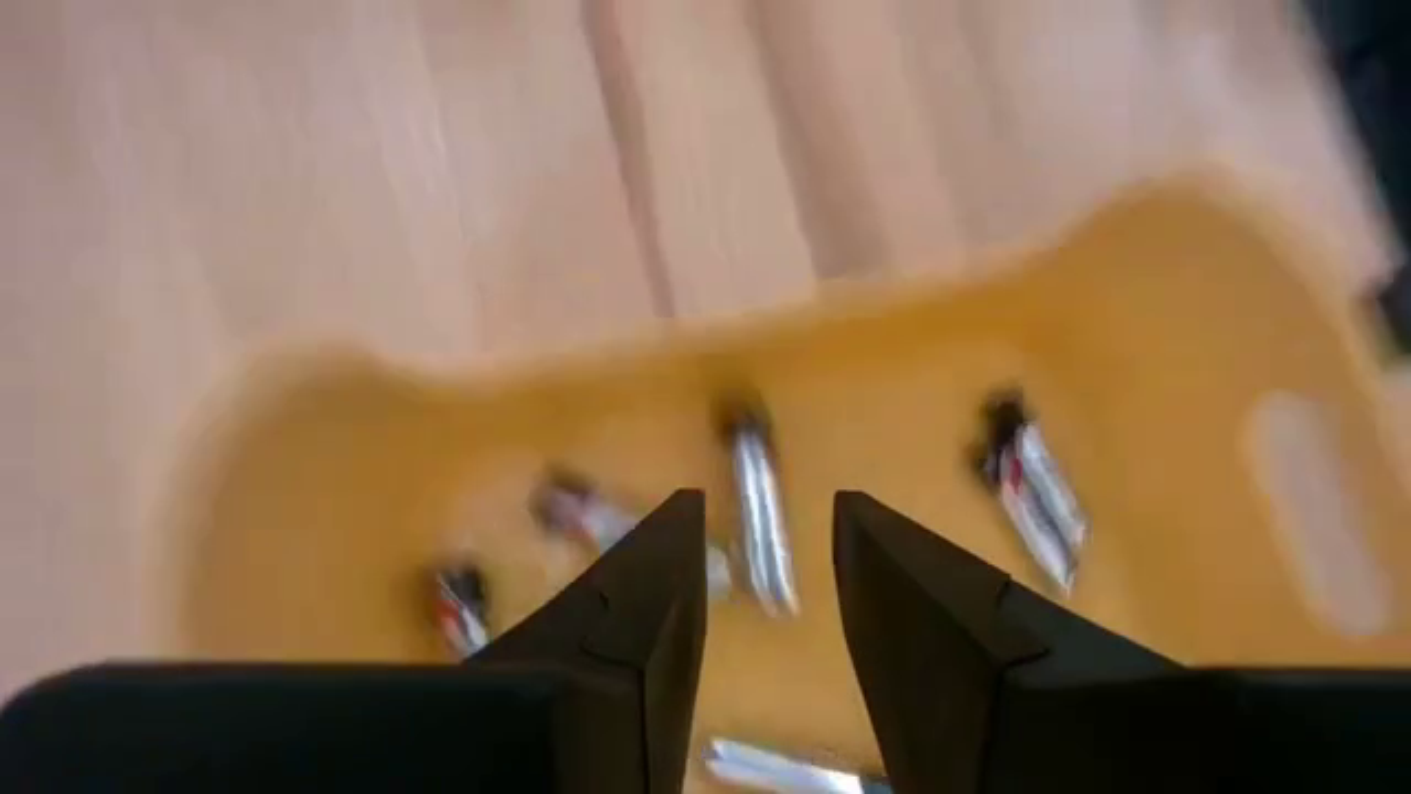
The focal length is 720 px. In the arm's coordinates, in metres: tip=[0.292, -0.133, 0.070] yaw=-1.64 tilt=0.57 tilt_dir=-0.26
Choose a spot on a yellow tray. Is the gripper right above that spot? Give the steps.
Yellow tray: pixel (1235, 263)
Where the gripper would land: (714, 541)
Offset right in the image ≈ 0.148 m
Offset up in the image ≈ 0.077 m
Image right, in the arm's axes = (cos(yaw), sin(yaw)) = (cos(-1.64), sin(-1.64)) = (-0.069, -0.998)
Image up, in the arm's axes = (-sin(yaw), cos(yaw)) = (0.998, -0.069)
Move = offset right · image right + offset up · image up = 0.148 · (-0.069, -0.998) + 0.077 · (0.998, -0.069) = (0.067, -0.153) m
New position = tip + move = (0.292, -0.133) + (0.067, -0.153) = (0.359, -0.286) m
Distance to move = √(0.067² + (-0.153)²) = 0.167 m
Lined up (within 0.02 m)? 0.167 ≥ 0.02, so no
